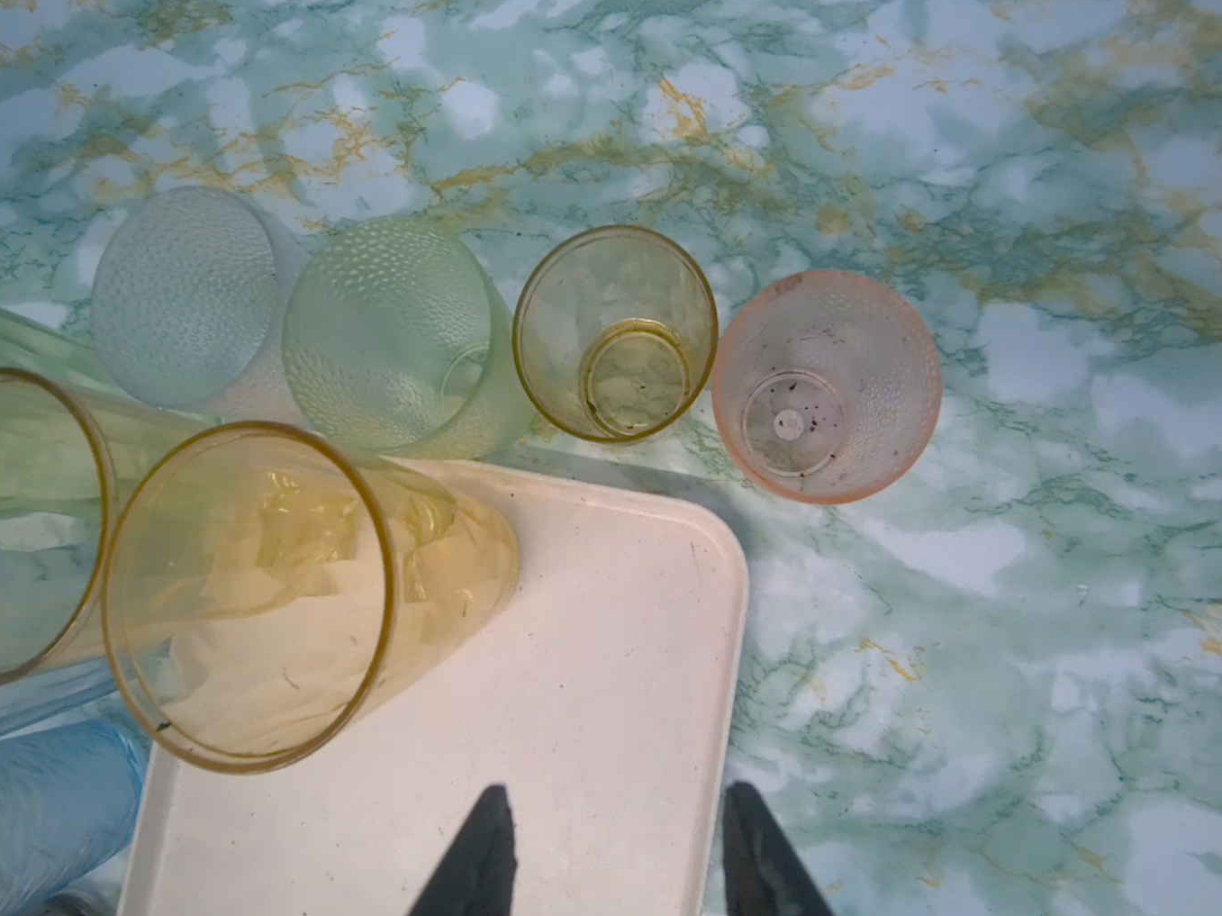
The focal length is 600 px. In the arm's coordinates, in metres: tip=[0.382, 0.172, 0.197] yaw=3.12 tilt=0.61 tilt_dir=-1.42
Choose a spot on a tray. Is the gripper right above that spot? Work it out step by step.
Tray: at (545, 649)
Going straight down, the gripper lands at: (650, 654)
Error right in the picture ≈ -0.050 m
Error up in the picture ≈ 0.001 m
Picture right, in the arm's axes = (cos(yaw), sin(yaw)) = (cos(3.12), sin(3.12)) = (-1.000, 0.022)
Picture up, in the arm's axes = (-sin(yaw), cos(yaw)) = (-0.022, -1.000)
Move = error right · picture right + error up · picture up = -0.050 · (-1.000, 0.022) + 0.001 · (-0.022, -1.000) = (0.050, -0.002) m
New position = tip + move = (0.382, 0.172) + (0.050, -0.002) = (0.432, 0.170) m
Length of the move = √(0.050² + (-0.002)²) = 0.050 m
Lined up (within 0.02 m)? 0.050 ≥ 0.02, so no
